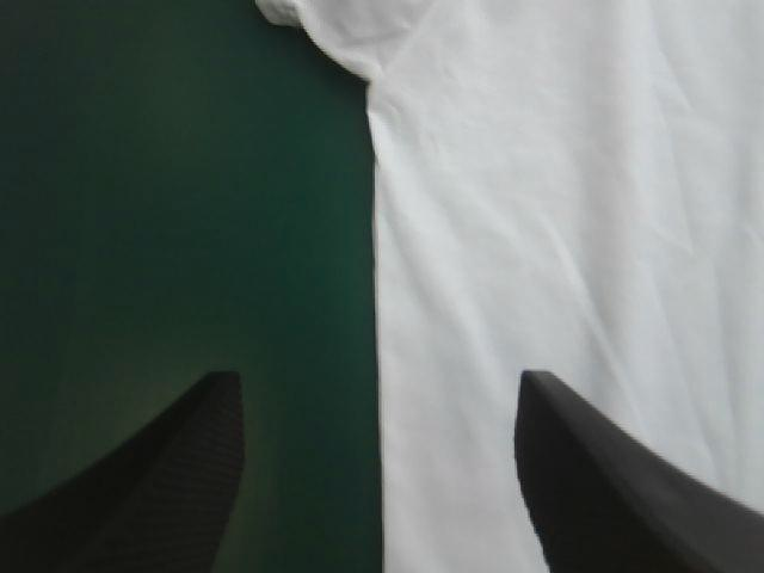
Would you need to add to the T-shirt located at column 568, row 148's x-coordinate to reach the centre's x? no
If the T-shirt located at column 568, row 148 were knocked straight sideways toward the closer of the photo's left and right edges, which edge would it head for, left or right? right
